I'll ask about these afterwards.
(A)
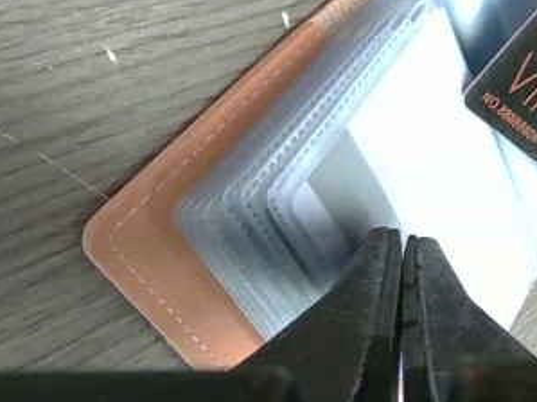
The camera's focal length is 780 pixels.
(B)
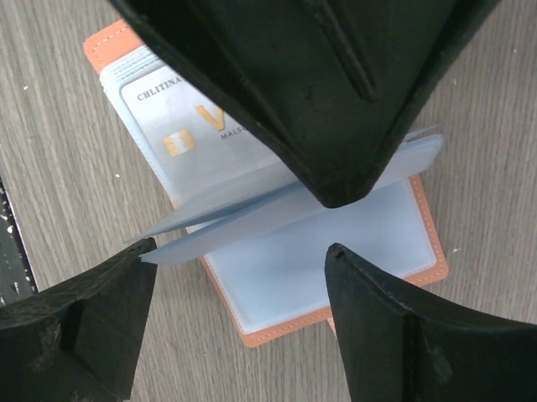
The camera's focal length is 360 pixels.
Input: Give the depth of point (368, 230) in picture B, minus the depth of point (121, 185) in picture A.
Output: 1.0 inches.
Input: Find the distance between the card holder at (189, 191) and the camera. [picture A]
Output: 5.3 inches.
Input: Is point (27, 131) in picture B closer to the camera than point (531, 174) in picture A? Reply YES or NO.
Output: YES.
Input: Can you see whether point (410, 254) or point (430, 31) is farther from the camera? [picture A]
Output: Point (430, 31).
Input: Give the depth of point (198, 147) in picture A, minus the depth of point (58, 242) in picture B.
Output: -1.5 inches.
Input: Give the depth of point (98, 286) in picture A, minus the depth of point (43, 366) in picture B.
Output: 2.9 inches.
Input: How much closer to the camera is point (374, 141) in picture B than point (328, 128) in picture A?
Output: 2.1 inches.
